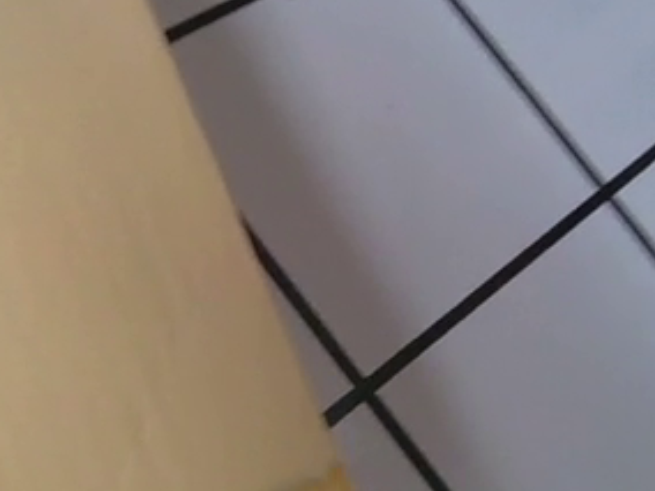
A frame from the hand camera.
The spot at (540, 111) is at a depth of 26.8 centimeters.
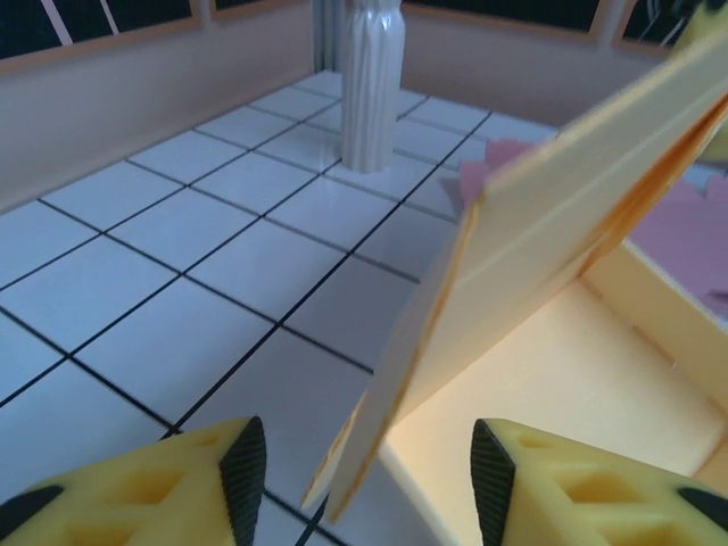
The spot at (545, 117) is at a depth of 66.8 centimeters.
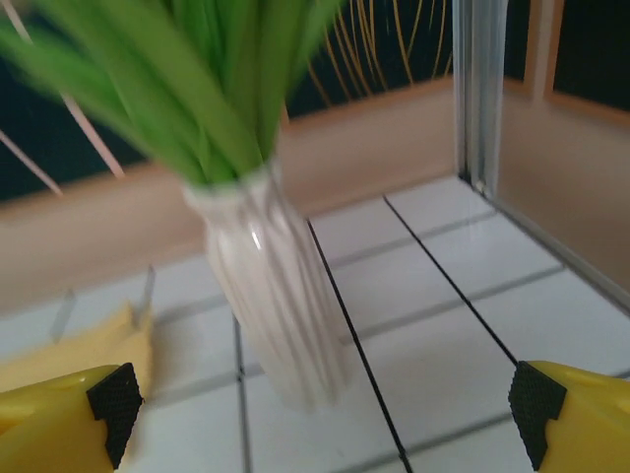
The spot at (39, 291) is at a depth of 48.9 centimeters.
